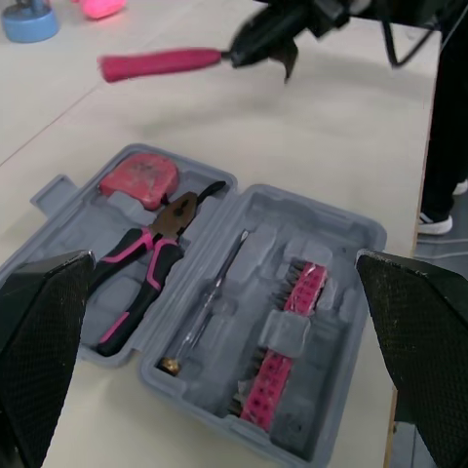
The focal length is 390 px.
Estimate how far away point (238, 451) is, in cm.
22.2
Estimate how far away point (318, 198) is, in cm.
35.7
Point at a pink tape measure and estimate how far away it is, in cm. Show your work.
Pixel: (136, 178)
Endpoints: (114, 168), (176, 189)
Apparent span = √((176 - 114)² + (189 - 168)²) = 65 px
Physical span ≈ 6.1 cm
Distance = focal length × physical span / apparent span = 390 × 6.1 / 65 = 36.6 cm
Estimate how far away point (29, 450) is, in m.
0.064
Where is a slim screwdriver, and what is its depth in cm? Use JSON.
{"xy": [214, 292], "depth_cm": 28.0}
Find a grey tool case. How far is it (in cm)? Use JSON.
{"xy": [336, 228], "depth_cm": 31.9}
